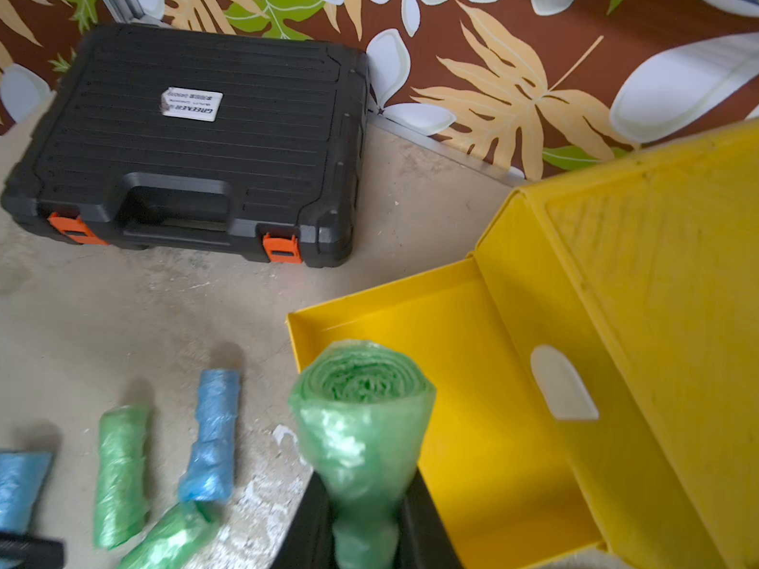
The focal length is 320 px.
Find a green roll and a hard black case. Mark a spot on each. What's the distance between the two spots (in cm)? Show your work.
Green roll: pixel (122, 507), depth: about 28.1 cm
Hard black case: pixel (135, 178), depth: about 34.1 cm
Gap across the image: about 28.6 cm
Depth gap = 34.1 - 28.1 = 6.0 cm
Total distance = sqrt(gap across the image^2 + depth gap^2) = sqrt(28.6^2 + 6.0^2) = 29.2 cm
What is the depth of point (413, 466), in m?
0.08
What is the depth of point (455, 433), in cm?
27.2
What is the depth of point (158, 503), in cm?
31.1
